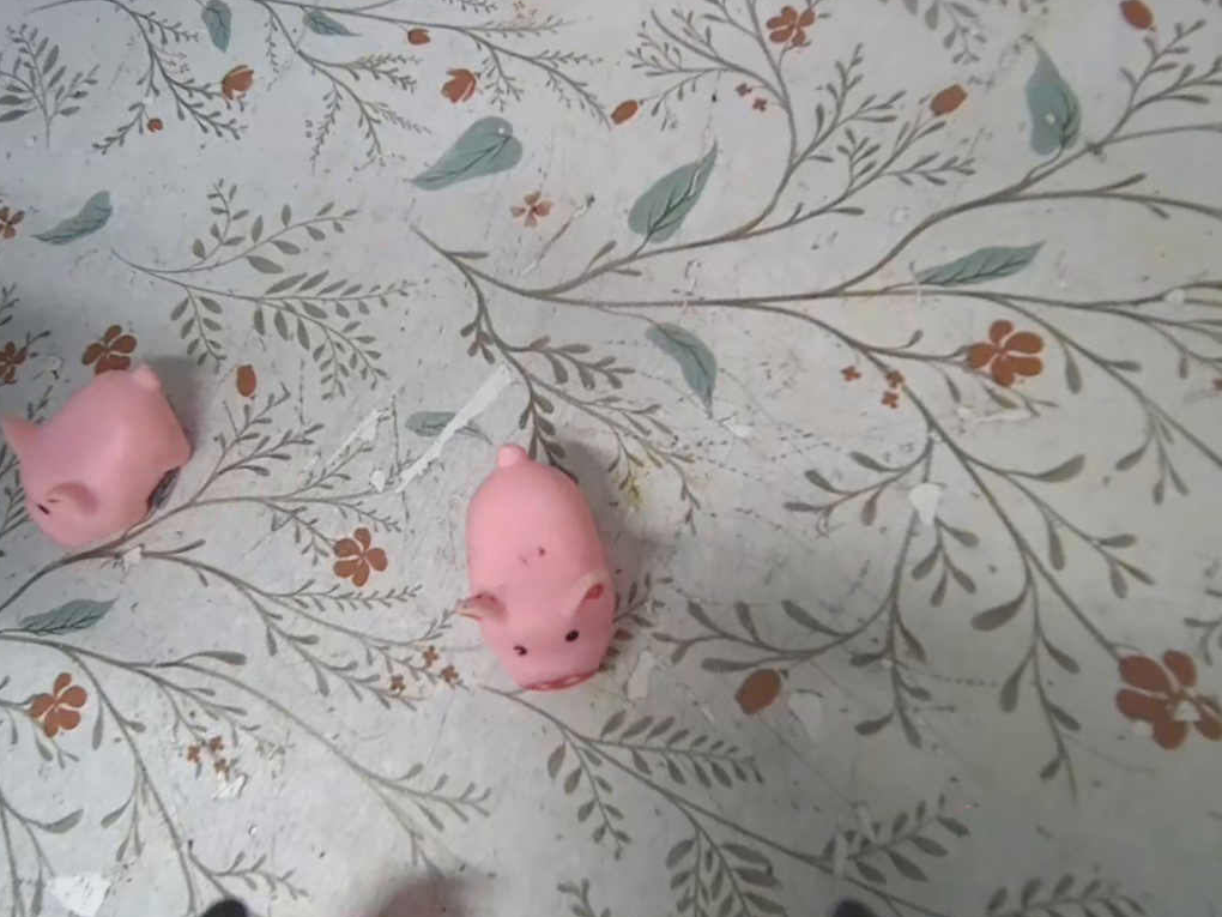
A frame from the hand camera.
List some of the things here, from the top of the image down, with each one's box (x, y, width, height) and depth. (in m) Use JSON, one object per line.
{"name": "pink pig toy", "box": [2, 364, 191, 185], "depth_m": 0.204}
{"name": "pink pig toy", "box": [458, 445, 157, 245], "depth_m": 0.171}

